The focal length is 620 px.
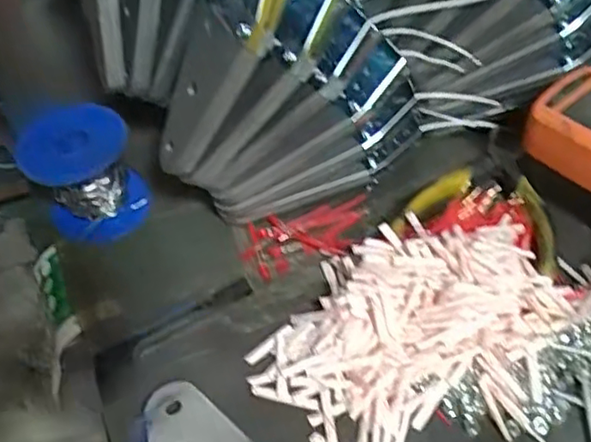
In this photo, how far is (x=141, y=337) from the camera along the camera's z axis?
0.354 metres

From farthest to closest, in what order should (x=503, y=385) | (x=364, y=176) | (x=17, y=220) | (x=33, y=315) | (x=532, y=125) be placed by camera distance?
1. (x=17, y=220)
2. (x=33, y=315)
3. (x=364, y=176)
4. (x=532, y=125)
5. (x=503, y=385)

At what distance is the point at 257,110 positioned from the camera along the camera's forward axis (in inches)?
12.89

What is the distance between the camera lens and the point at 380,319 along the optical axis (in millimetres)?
329

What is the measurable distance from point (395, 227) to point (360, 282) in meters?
0.050

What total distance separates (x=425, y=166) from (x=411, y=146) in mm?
18

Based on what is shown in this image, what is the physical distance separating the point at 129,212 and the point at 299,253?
0.117 m

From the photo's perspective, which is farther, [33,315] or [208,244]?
[33,315]

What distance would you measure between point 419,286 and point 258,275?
101 millimetres

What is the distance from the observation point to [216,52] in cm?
32.0

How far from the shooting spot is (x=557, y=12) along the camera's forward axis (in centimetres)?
37.1

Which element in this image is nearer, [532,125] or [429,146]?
[532,125]

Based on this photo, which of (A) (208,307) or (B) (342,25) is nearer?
(B) (342,25)

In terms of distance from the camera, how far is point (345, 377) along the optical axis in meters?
0.320

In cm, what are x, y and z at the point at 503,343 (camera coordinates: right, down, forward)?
(10.8, 6.4, 31.5)

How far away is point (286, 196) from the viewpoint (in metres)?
0.388

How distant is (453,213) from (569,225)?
0.083m

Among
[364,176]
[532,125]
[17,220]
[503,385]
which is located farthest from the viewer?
[17,220]

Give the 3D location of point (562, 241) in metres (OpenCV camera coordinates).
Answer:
(0.162, 0.012, 0.365)

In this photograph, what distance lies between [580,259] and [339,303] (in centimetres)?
15.5

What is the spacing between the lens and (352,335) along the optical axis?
1.080ft

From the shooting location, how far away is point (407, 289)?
1.081 feet

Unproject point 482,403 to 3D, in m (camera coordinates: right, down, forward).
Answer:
(0.096, 0.094, 0.311)
